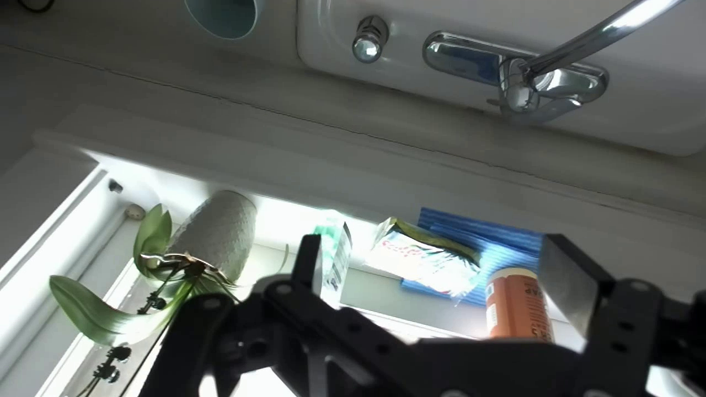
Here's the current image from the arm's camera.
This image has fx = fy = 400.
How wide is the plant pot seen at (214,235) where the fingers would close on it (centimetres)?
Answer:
Around 7.5 cm across.
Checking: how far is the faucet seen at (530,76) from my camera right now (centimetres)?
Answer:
Estimated at 50.0 cm.
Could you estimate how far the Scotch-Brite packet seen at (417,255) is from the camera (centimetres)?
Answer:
The Scotch-Brite packet seen at (417,255) sits about 45.8 cm away.
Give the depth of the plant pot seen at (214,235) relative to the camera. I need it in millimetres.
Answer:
428 mm from the camera.
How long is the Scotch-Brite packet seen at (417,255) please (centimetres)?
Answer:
close to 12.6 cm
